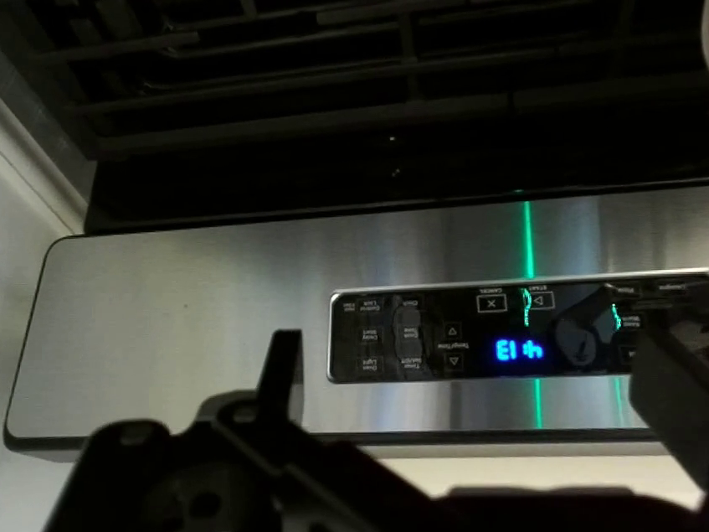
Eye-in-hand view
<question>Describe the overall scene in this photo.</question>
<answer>The camera looks at a stove with a brushed metal front, a black control panel and dark grates on top. The panel's labels appear upside down from this view, and a green line of light crosses the metal. Dark gripper parts fill the bottom of the picture.</answer>
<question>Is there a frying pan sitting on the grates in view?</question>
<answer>No, no frying pan is visible.</answer>
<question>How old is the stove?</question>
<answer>The photo can't show how old the stove is.</answer>
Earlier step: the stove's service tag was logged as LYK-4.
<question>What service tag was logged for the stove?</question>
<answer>The logged service tag was LYK-4.</answer>
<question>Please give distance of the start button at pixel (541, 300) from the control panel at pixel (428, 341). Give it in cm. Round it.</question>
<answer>~8 cm</answer>
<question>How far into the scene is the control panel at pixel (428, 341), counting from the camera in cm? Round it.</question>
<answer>~41 cm</answer>
